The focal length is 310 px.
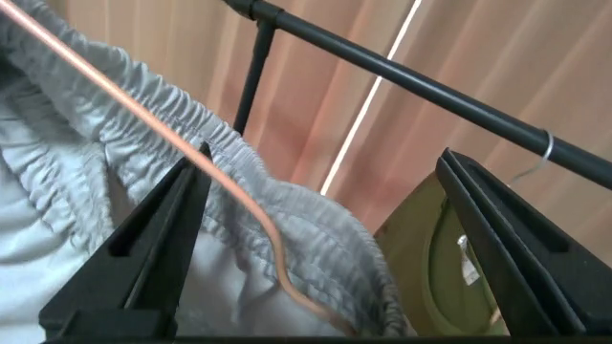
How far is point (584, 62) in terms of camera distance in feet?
1.386

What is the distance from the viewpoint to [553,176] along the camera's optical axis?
498mm

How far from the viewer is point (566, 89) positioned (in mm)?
443

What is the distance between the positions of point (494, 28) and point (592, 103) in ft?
0.569

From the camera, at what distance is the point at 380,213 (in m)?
0.699

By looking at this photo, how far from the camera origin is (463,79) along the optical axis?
0.492 m

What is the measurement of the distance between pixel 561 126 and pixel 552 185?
0.331 ft

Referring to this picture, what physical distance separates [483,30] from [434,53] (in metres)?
0.072

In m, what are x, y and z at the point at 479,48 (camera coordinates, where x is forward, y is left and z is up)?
(0.464, -0.263, 0.189)

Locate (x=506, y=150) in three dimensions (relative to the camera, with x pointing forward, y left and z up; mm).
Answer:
(515, -335, 38)

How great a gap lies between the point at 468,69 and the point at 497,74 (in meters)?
0.042

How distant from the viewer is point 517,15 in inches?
16.84

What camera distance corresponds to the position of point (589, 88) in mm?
431

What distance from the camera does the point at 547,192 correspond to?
20.12 inches

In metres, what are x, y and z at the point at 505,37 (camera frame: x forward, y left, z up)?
(0.445, -0.289, 0.196)

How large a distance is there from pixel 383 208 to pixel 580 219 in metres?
0.333

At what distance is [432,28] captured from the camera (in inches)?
19.00
